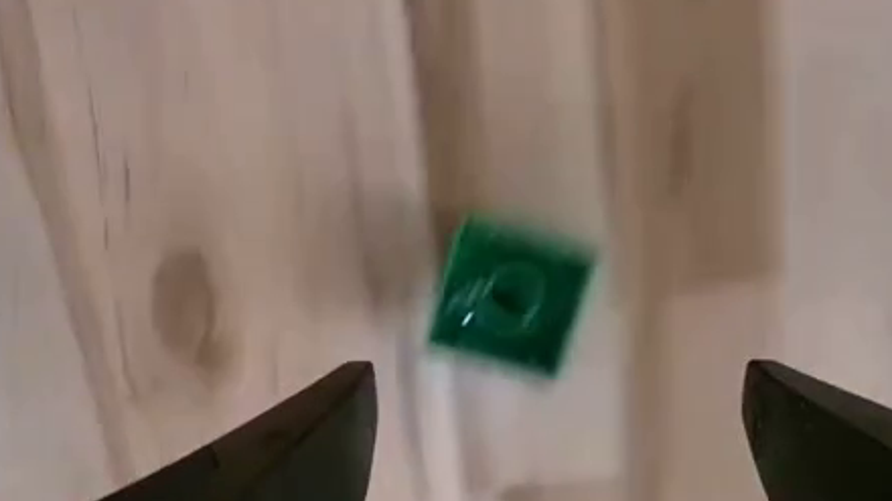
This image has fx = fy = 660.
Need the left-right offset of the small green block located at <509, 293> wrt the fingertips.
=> 1.0 cm to the left
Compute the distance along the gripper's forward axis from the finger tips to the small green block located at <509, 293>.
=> 4.1 cm
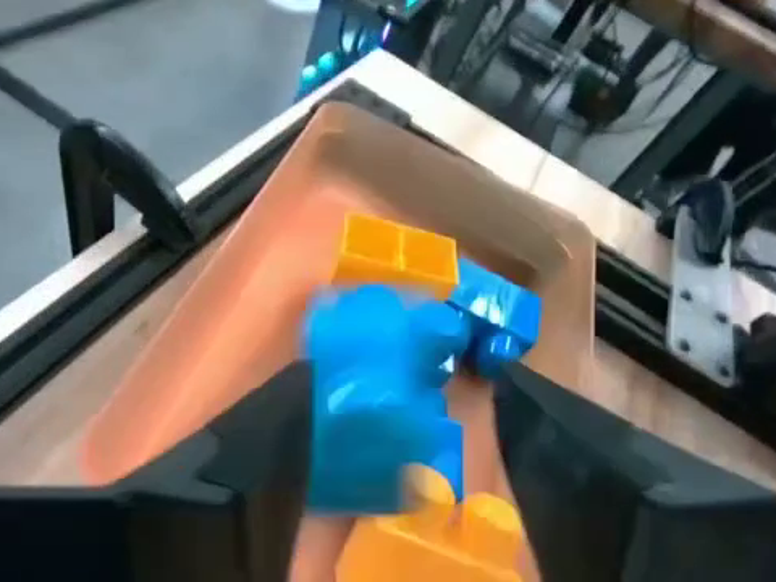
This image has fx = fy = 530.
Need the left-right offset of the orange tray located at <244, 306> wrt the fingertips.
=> 7.5 cm to the left
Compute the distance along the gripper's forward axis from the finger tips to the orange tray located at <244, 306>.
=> 17.4 cm
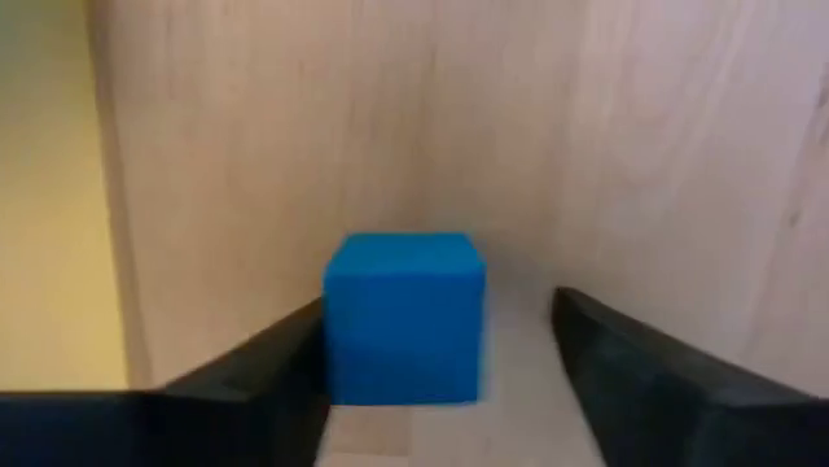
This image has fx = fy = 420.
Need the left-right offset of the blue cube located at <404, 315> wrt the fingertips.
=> 1.2 cm to the left
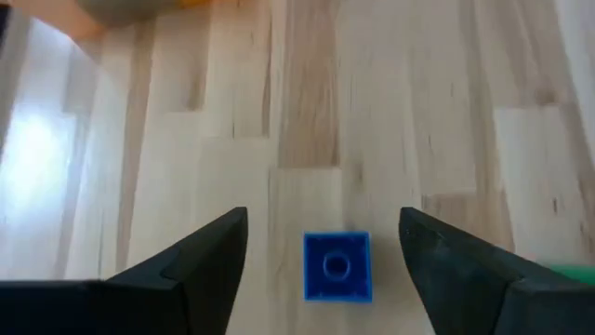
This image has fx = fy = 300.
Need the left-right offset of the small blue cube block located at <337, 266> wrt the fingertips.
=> 0.8 cm to the right
